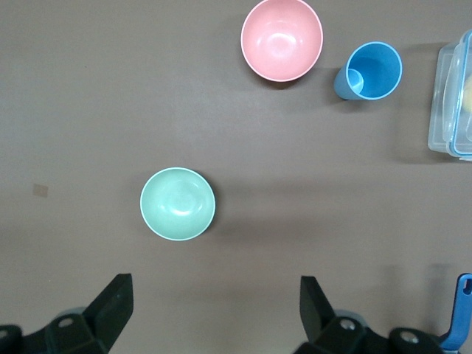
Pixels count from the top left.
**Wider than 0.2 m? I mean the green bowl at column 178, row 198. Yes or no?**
No.

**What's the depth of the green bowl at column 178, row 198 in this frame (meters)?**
About 0.557 m.

